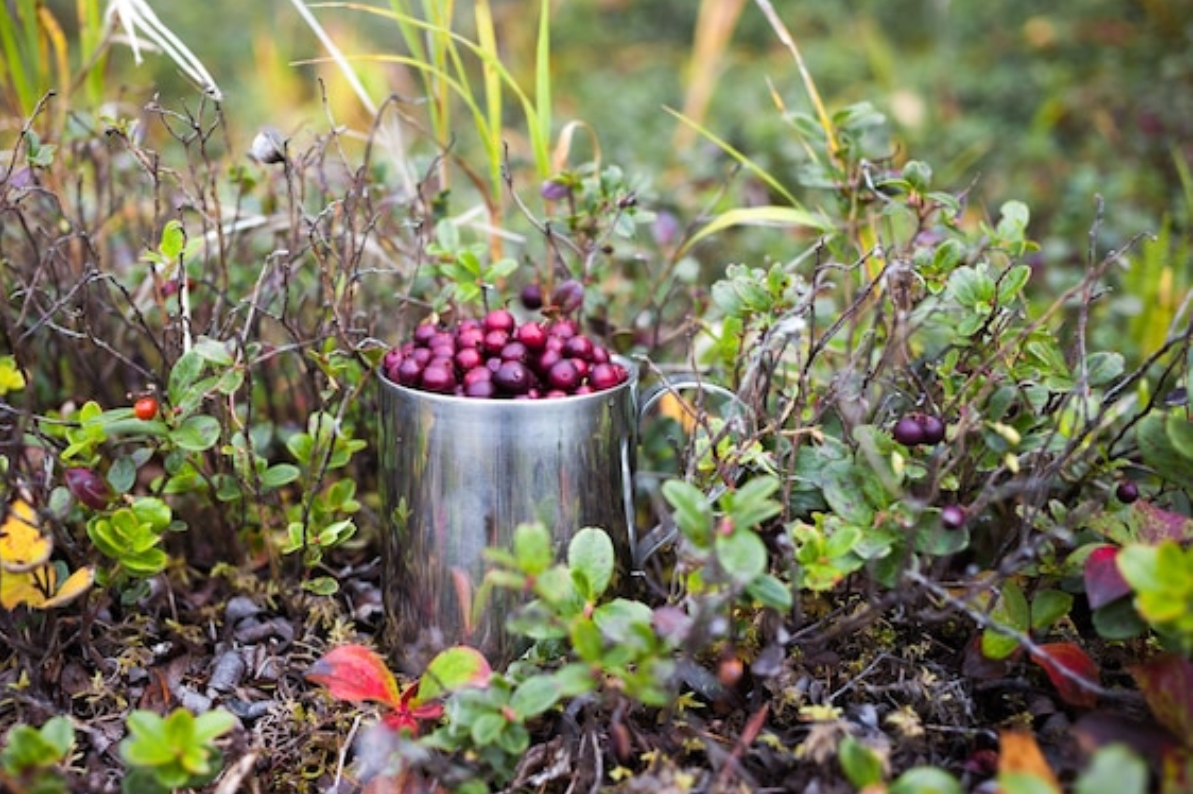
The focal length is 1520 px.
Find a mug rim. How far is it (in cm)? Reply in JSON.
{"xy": [516, 400], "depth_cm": 45.6}
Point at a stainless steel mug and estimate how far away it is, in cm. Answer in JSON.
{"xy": [489, 499], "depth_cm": 46.3}
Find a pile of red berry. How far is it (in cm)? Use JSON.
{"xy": [504, 359], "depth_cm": 47.2}
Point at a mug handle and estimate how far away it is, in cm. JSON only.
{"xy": [629, 482], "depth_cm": 49.2}
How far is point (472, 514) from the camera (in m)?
0.466
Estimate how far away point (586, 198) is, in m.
0.559
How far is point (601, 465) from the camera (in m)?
0.477
